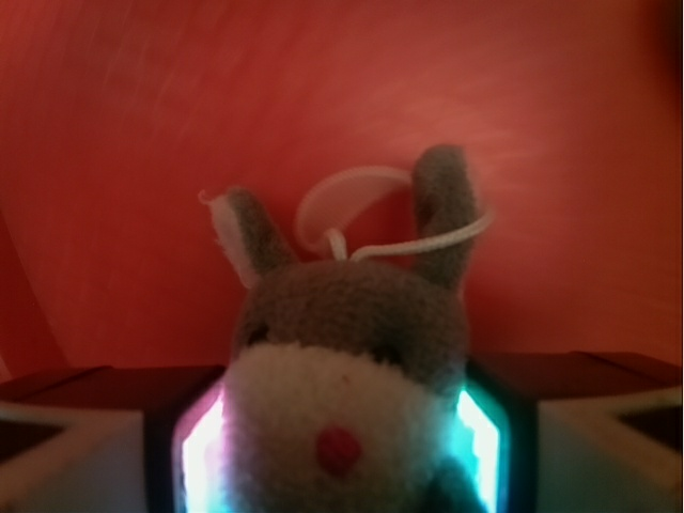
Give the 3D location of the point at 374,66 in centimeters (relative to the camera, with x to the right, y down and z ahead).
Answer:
(1.5, -5.8, 10.3)

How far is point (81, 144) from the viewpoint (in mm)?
115

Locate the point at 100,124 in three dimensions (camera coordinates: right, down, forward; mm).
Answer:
(-75, -46, 113)

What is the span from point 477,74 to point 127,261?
12.7 centimetres

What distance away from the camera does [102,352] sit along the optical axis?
0.126 meters

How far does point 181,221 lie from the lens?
0.116m

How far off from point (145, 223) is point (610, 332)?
16.0 centimetres

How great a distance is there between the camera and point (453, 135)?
104mm

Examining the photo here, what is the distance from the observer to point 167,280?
0.120 metres

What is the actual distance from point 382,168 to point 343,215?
1.8cm

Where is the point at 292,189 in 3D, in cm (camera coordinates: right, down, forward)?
(-1.0, -2.3, 11.1)

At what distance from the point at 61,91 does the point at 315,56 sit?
88mm

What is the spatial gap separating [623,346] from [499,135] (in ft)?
0.272

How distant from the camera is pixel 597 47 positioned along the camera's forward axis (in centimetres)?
9.5

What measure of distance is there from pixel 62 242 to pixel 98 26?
7.5 centimetres

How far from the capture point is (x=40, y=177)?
11.8 cm

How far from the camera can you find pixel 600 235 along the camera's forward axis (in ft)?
0.344

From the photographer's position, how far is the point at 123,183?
11.6 cm
